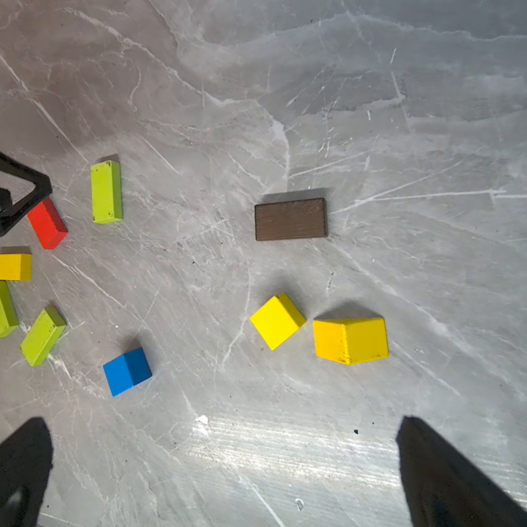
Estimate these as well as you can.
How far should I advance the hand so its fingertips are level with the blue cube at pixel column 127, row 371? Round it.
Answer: around 18cm
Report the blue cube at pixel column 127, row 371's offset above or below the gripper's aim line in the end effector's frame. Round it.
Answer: down by 17cm
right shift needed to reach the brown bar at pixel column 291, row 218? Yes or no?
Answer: yes
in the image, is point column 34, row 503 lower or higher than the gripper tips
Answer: lower
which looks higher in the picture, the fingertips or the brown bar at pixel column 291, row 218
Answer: the brown bar at pixel column 291, row 218
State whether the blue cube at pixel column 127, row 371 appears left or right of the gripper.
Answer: left
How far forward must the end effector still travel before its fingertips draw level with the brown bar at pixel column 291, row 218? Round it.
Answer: around 21cm
